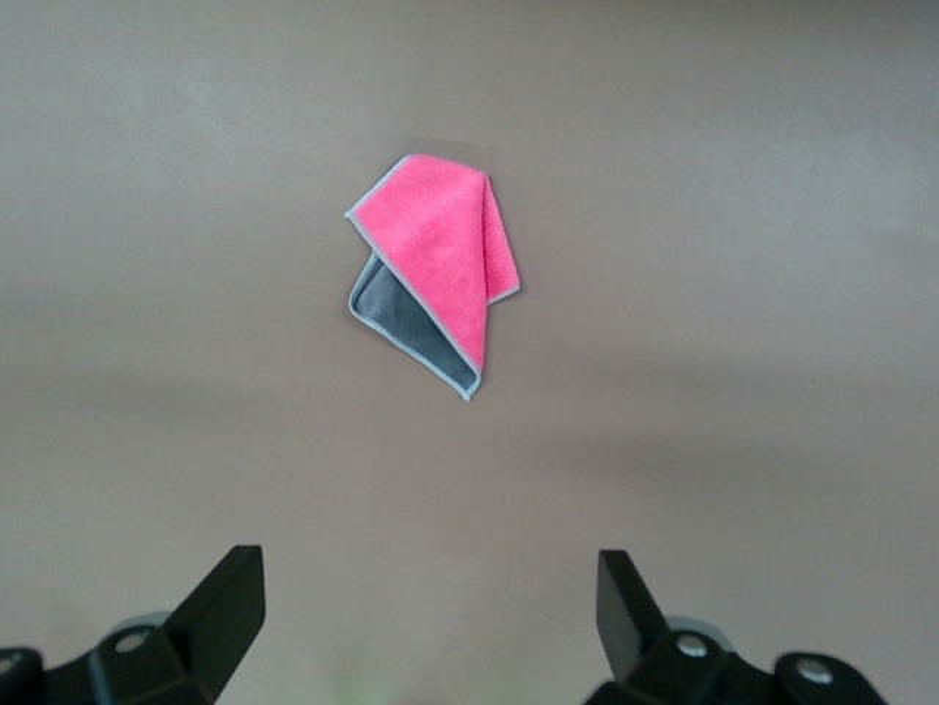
How far forward must the end effector still travel before its fingertips draw even with the towel at column 442, row 265? Roughly is fine. Don't use digits. thirty-nine centimetres
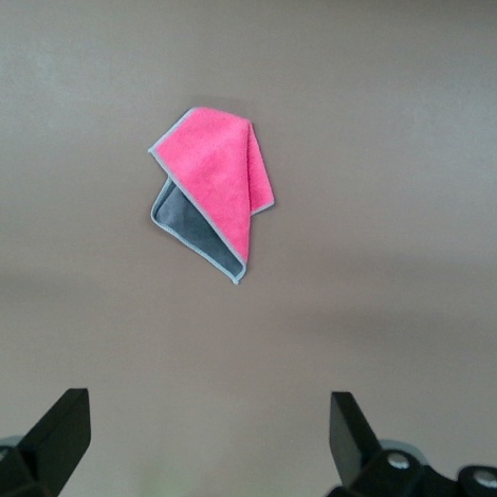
How far forward must the end effector still travel before its fingertips draw even with the towel at column 213, row 191? Roughly is fine. Don't use digits. thirty-nine centimetres
